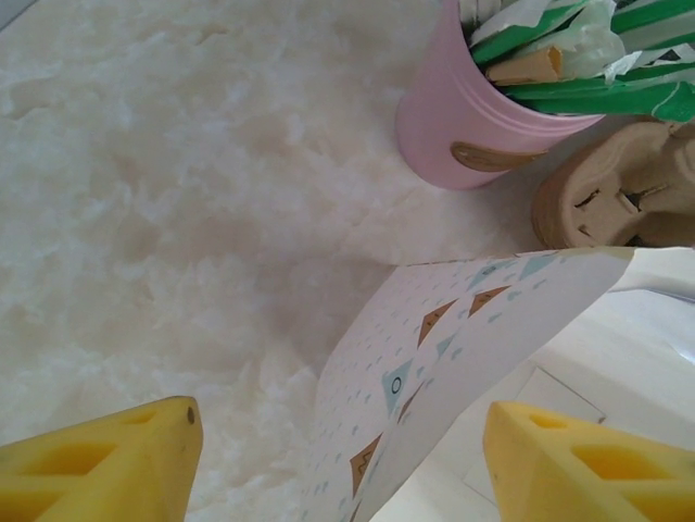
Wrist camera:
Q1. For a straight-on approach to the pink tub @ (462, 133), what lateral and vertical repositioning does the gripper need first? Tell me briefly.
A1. The move is 6.8cm to the right and 3.2cm up.

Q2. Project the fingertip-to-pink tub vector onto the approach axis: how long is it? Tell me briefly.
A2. 18.4cm ahead.

